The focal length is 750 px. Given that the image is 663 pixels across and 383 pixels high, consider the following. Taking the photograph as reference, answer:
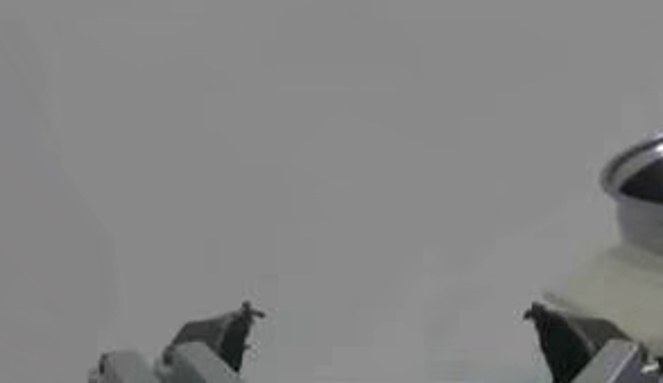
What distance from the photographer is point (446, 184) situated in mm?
635

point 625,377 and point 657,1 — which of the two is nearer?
point 625,377

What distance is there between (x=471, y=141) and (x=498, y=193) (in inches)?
2.03

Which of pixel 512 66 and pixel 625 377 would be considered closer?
pixel 625 377

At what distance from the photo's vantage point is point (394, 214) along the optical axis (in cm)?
63.9

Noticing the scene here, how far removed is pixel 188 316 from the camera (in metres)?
0.650

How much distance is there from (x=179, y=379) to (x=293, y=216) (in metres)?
0.457

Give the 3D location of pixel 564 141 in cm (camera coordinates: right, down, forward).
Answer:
(20.0, -4.3, 63.1)

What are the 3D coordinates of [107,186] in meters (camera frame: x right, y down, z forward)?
(-0.186, -0.004, 0.626)

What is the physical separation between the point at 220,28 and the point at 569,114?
0.301 metres

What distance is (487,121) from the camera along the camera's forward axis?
626 mm

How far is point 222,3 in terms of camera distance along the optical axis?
1.970 ft

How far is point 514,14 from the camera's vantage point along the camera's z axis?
1.997ft

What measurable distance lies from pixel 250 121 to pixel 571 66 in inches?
10.80

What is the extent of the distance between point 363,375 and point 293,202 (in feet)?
0.542

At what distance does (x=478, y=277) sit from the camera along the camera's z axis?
651mm

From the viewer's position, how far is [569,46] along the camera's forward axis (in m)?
0.615

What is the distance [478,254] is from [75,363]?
0.360m

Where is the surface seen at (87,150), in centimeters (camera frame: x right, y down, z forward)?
(-20.1, -3.4, 62.0)

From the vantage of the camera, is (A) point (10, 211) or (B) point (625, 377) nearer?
(B) point (625, 377)

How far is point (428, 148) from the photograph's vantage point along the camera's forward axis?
62.9cm
